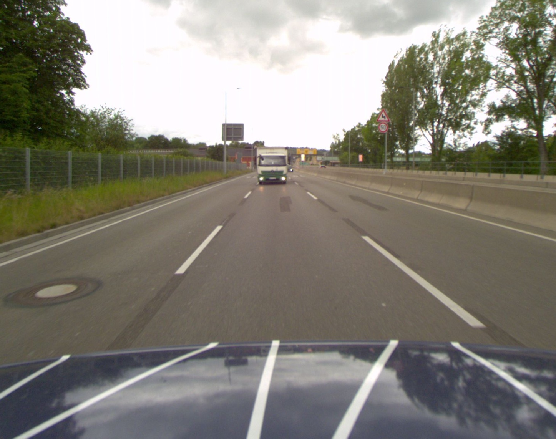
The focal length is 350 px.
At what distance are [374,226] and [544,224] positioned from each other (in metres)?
3.54

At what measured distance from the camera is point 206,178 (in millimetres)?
29431

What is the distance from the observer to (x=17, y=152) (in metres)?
12.9

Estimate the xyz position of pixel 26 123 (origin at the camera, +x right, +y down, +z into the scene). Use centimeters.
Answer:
(-1340, -515, 1804)

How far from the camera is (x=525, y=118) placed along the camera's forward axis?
30.7 metres

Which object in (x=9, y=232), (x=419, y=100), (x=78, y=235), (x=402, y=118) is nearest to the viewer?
(x=9, y=232)

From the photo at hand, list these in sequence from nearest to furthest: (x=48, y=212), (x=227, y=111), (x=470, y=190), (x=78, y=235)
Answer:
(x=78, y=235)
(x=48, y=212)
(x=470, y=190)
(x=227, y=111)

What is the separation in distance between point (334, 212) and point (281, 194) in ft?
23.0

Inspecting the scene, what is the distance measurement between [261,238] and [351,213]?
13.8 feet

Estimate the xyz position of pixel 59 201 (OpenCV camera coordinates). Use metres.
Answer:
(-6.63, -0.60, 10.64)

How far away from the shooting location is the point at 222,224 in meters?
10.2

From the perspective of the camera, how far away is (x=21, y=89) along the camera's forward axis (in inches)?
645

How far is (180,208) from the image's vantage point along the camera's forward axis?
1423cm

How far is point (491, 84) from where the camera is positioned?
3101 cm

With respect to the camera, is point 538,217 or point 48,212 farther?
point 48,212

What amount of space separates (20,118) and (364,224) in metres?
18.9

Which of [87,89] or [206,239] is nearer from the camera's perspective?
[206,239]

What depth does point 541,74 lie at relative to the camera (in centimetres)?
2843

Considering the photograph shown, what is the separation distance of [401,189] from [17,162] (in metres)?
15.9

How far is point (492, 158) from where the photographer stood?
1625 inches

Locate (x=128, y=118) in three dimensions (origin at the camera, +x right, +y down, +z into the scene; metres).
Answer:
(-27.63, -18.77, 62.44)

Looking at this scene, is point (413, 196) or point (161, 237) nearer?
point (161, 237)

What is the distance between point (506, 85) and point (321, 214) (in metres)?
27.7
